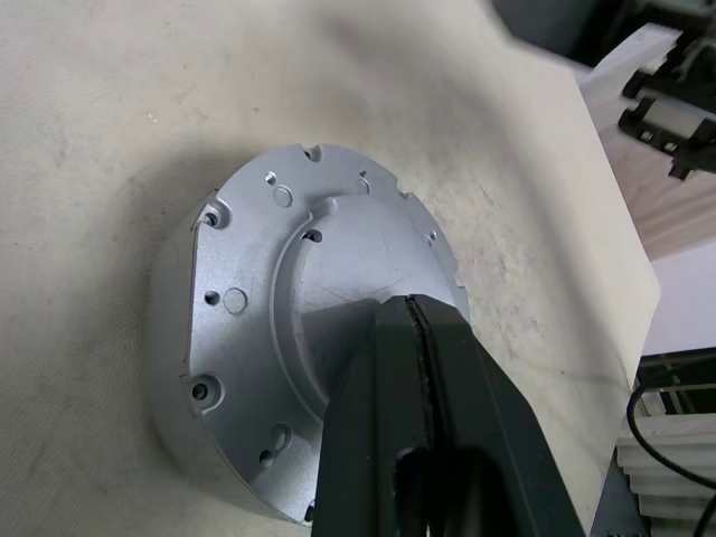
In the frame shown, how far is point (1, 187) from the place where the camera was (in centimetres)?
9.7

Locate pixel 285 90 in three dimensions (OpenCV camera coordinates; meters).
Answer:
(-0.028, -0.070, 0.170)

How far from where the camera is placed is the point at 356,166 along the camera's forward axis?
128 millimetres

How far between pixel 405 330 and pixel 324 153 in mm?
62

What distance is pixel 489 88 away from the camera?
0.311 m

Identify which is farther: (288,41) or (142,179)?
(288,41)

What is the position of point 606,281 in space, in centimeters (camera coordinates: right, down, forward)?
(22.0, 1.0, 38.7)

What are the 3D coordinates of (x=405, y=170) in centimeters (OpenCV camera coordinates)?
(2.3, -4.8, 21.5)

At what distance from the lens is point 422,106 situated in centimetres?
23.9

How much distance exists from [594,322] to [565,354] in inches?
2.83

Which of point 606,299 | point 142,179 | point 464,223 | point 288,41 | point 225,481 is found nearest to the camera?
point 225,481

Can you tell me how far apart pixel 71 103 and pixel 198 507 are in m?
0.108

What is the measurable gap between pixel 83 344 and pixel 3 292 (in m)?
0.019

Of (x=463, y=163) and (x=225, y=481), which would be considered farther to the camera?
(x=463, y=163)

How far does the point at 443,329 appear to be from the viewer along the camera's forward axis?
0.254 ft

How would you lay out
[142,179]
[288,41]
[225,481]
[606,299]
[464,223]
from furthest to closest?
[606,299], [464,223], [288,41], [142,179], [225,481]

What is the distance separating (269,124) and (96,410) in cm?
10.8

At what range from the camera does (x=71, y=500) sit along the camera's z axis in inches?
3.63

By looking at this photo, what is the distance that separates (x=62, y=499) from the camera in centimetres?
9.1

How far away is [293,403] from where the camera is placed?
0.091 metres

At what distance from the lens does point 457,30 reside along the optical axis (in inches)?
11.77

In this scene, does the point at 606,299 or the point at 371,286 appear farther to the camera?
the point at 606,299
